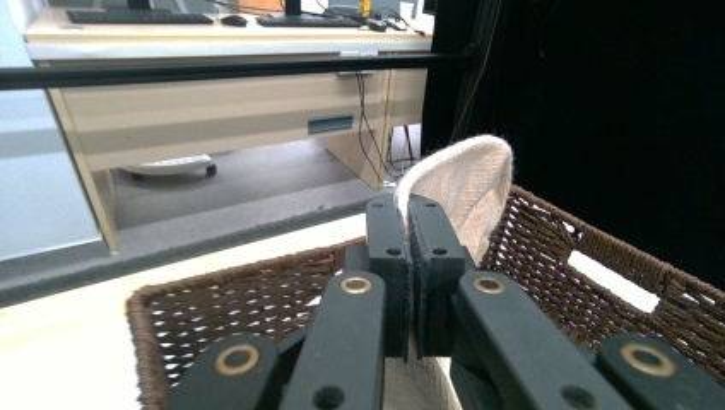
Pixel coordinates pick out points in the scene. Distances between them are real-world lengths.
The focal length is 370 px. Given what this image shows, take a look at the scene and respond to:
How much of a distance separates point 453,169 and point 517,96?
157.6cm

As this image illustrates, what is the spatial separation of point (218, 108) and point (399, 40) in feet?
2.525

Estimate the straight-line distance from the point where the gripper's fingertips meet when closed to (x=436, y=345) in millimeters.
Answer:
39

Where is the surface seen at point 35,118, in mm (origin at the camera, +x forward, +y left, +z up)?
(1032, 916, 240)

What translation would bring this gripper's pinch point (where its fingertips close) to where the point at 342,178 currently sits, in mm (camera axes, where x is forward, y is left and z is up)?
(1832, 107, 141)

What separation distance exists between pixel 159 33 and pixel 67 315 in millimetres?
1035

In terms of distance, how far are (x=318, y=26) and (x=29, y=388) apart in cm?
147.3

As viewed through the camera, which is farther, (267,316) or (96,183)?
(96,183)

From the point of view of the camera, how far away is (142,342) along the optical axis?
0.207 metres

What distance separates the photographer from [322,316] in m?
0.063

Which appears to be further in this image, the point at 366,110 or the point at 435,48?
the point at 366,110

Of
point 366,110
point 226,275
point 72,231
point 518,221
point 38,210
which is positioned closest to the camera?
point 226,275

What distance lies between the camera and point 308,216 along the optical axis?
1.618 m

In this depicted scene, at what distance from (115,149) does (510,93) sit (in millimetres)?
1471

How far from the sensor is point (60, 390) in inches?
11.95

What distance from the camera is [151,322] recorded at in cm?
22.8

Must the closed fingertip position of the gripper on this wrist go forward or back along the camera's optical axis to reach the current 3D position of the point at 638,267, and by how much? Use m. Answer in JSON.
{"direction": "forward", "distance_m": 0.201}

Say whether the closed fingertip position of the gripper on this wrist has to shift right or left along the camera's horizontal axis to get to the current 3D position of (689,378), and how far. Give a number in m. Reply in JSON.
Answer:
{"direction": "right", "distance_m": 0.035}

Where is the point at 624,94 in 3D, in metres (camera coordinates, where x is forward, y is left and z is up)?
(1.153, -0.829, 0.344)

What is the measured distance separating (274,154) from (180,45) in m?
1.037

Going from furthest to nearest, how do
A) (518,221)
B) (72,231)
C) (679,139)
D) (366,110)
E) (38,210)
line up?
(366,110) → (72,231) → (38,210) → (679,139) → (518,221)

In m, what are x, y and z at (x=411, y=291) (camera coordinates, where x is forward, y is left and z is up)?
(0.085, -0.012, -0.020)

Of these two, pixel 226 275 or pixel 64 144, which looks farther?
pixel 64 144

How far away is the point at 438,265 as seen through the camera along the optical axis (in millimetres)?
78

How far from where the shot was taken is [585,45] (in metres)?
1.239

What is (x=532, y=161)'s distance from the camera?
4.940 feet

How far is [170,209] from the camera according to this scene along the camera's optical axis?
159.1 cm
